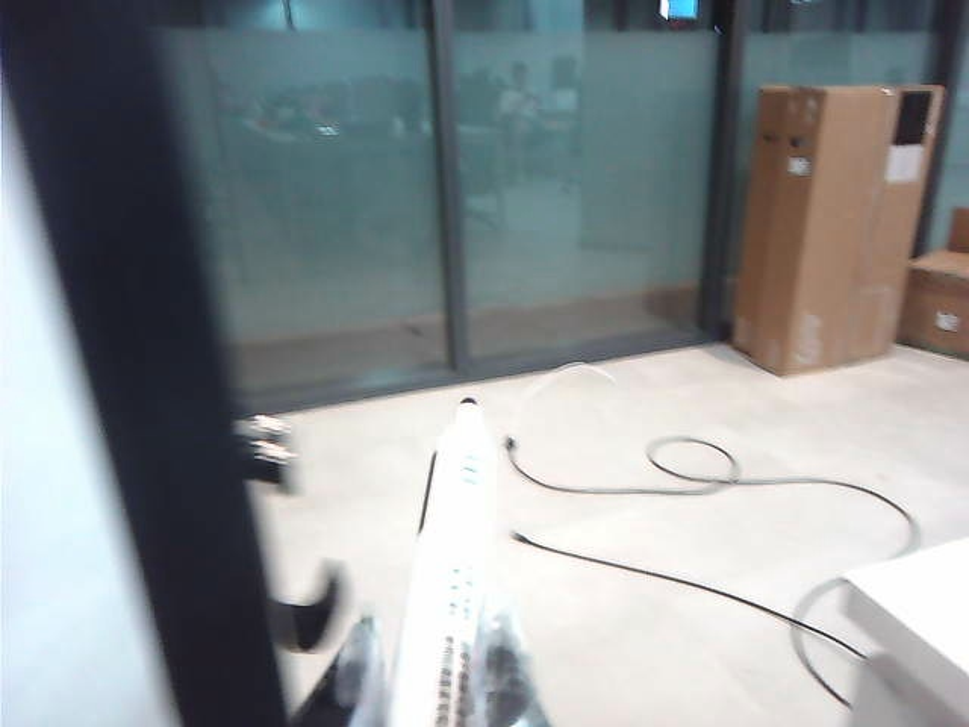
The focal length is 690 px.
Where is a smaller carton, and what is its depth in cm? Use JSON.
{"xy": [939, 303], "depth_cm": 268.4}
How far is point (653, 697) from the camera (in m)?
1.211
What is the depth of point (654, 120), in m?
2.356
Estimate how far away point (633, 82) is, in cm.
227.9
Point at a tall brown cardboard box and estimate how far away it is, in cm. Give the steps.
Pixel: (828, 214)
Opposite edges: (817, 370), (852, 86)
Span in pixels = sqrt((852 - 817)^2 + (370 - 86)^2) = 286 px
Real span ≈ 99.6 cm
Distance = focal length * real span / span in pixels = 690 * 99.6 / 286 = 240.3 cm
